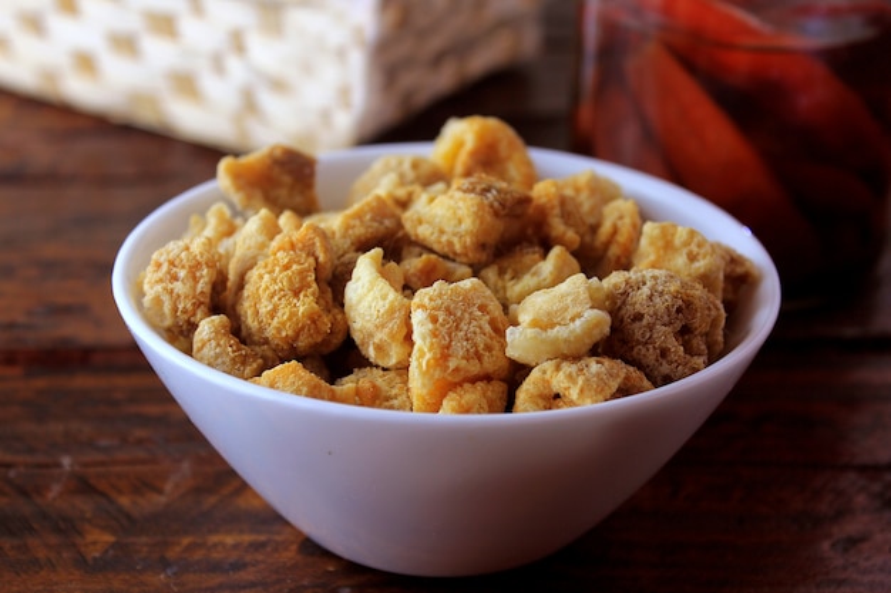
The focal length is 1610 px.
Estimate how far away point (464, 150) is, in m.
0.41
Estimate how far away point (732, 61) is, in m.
0.45
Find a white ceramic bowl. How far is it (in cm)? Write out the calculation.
Position in the image: (449, 457)
Endpoints: (204, 428), (733, 383)
Apparent span = √((733 − 204)² + (428 − 383)²) = 531 px
Physical span ≈ 11.0 cm
Distance from the camera = focal length × physical span ÷ apparent span = 1610 × 11.0 ÷ 531 = 33.4 cm
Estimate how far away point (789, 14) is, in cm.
46.7
